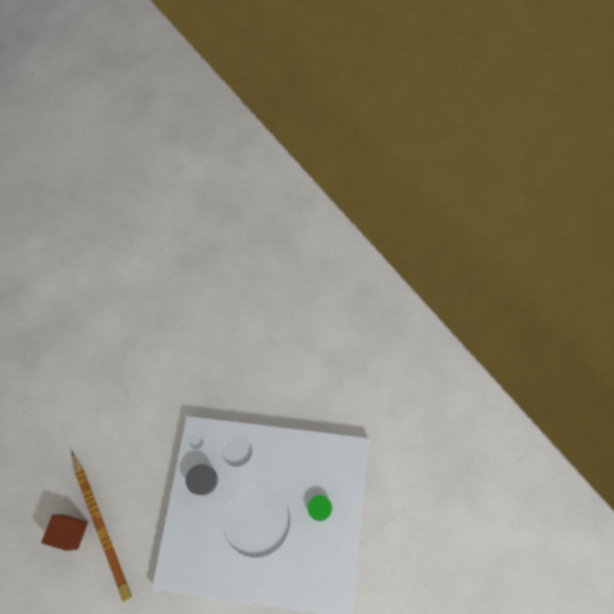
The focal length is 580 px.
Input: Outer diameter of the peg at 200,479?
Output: 2.2 centimeters
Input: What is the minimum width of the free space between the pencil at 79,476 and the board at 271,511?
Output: 1.6 centimeters
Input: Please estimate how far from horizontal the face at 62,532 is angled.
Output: 0°
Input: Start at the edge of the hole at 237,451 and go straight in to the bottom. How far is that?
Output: 0.5 centimeters
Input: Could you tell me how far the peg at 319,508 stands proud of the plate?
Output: 0.7 centimeters
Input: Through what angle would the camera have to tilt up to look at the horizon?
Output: 70°
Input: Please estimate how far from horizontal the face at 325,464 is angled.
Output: 0°
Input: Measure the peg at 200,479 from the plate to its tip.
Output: 1.2 centimeters
